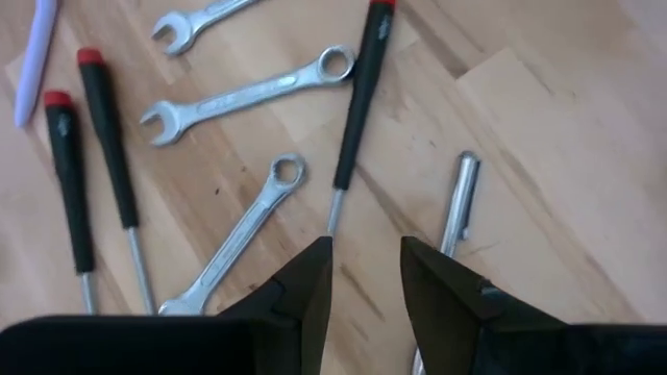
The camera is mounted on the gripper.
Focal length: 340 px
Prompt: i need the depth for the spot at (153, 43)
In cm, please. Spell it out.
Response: Twenty centimetres

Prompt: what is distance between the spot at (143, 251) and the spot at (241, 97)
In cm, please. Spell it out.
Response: Ten centimetres

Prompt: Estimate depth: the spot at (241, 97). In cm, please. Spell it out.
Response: Nineteen centimetres

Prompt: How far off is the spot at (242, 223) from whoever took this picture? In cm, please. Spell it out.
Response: Eighteen centimetres

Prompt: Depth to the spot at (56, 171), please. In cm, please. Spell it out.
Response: Twenty centimetres

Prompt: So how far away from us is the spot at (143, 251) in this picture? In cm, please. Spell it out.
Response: Nineteen centimetres

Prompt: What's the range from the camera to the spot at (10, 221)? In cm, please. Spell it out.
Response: Twenty-one centimetres

